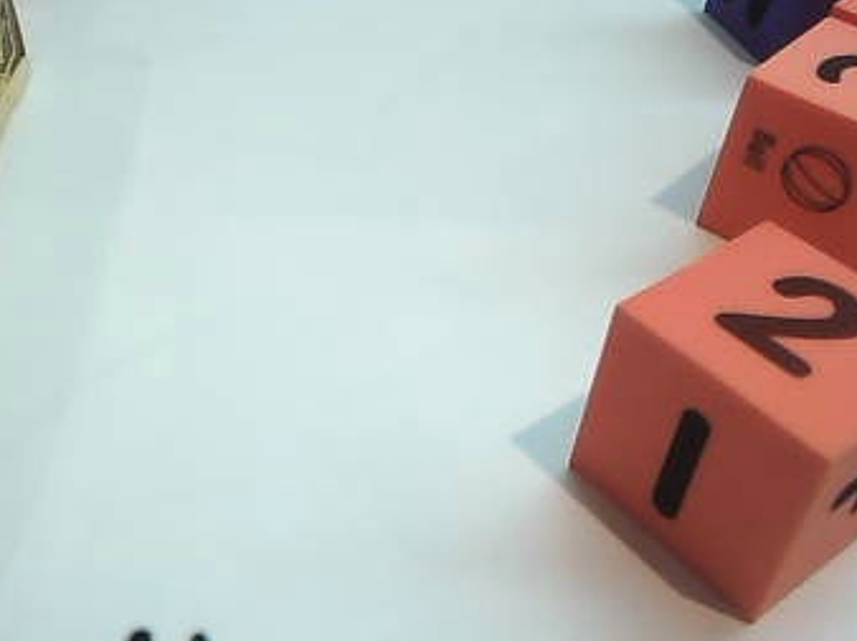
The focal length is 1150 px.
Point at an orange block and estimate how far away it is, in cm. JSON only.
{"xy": [772, 393], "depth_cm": 21.4}
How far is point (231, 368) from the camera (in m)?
0.28
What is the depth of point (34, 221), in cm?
32.5
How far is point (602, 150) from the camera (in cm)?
36.6
